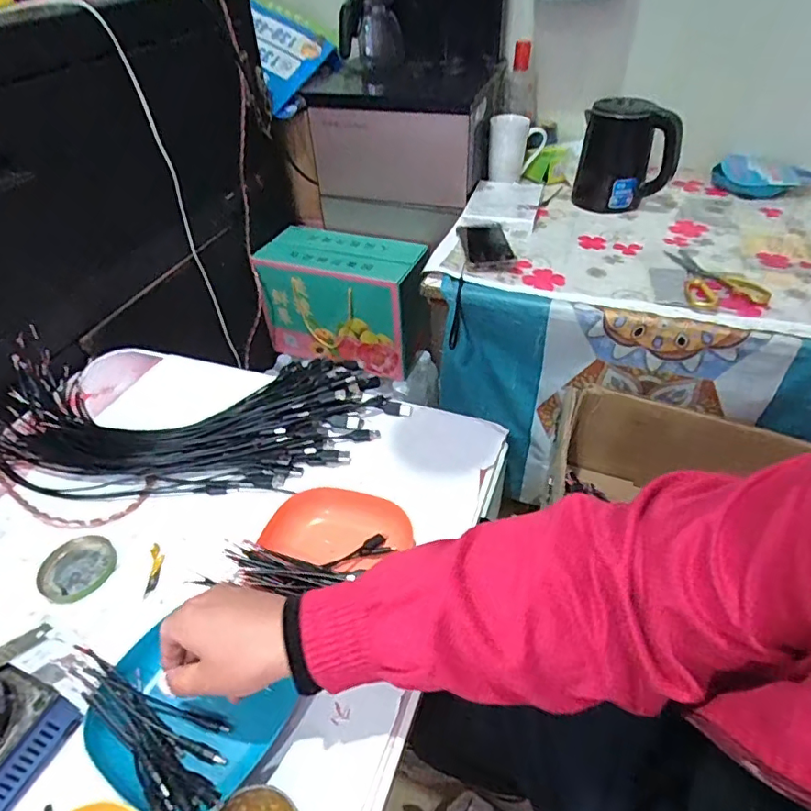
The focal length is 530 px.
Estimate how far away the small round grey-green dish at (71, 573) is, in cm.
51.1
